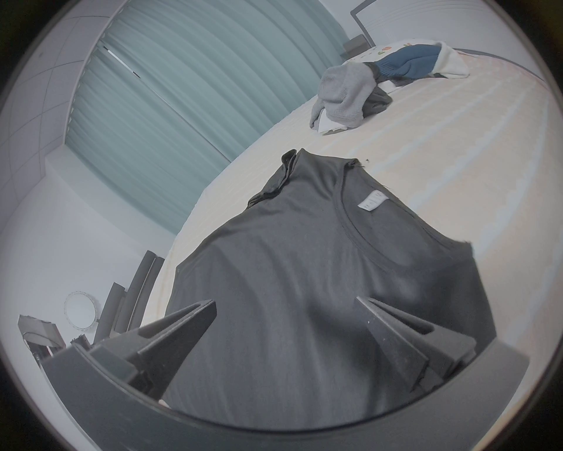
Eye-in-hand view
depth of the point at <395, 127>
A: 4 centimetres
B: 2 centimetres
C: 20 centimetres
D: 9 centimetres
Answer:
C
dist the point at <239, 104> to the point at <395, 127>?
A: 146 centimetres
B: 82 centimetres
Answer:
A
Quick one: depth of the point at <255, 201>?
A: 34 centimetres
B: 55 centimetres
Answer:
A
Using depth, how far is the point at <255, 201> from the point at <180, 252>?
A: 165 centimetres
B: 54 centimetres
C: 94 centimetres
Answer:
B
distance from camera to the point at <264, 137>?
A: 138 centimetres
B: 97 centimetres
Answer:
B
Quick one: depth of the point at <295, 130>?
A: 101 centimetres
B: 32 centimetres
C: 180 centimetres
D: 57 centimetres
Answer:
D
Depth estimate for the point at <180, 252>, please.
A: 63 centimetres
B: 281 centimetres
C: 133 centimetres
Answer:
A
